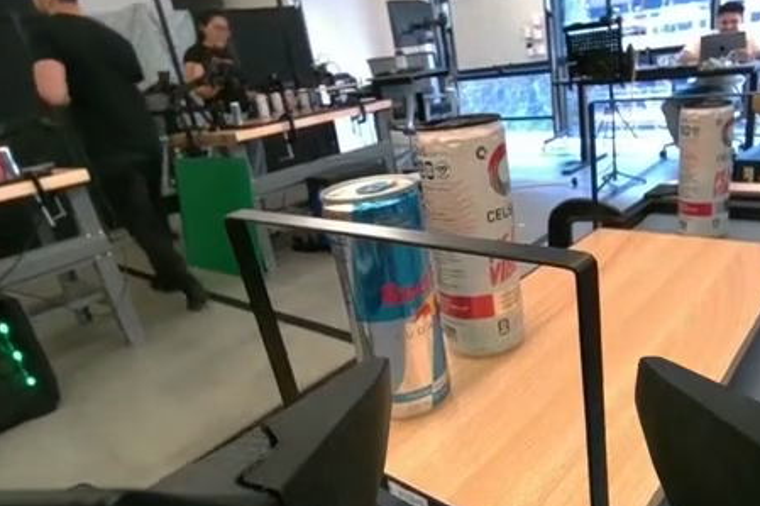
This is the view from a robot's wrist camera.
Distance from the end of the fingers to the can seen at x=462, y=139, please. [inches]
Approx. 9.2 inches.

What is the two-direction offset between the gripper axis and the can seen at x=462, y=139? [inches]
0.4 inches left, then 1.0 inches up.

